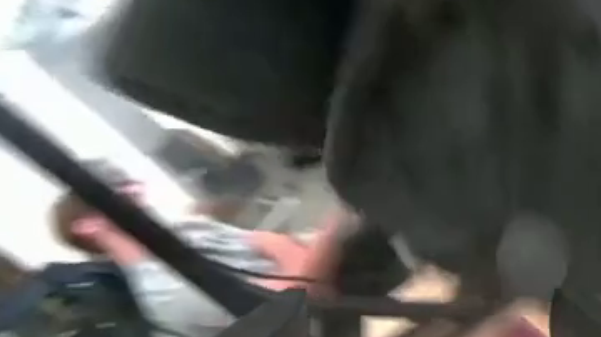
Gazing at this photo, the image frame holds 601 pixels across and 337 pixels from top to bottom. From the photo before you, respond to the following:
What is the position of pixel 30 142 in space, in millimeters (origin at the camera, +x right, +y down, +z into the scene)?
(-290, -26, 646)

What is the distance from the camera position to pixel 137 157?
513.3 centimetres

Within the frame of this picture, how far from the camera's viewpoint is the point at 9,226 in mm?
4140

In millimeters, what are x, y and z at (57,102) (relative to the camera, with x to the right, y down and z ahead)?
(-2092, -559, 5185)

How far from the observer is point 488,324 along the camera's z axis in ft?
2.238

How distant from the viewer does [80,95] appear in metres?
5.254

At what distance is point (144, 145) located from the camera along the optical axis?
16.967 feet

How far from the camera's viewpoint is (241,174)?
504.2cm

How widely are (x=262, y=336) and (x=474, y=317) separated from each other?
2.251ft

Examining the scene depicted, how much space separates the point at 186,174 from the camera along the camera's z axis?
5068 mm

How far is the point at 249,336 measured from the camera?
0.081m

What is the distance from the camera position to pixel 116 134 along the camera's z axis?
5201 mm

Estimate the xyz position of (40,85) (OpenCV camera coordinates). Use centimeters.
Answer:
(-220.6, -69.5, 514.7)
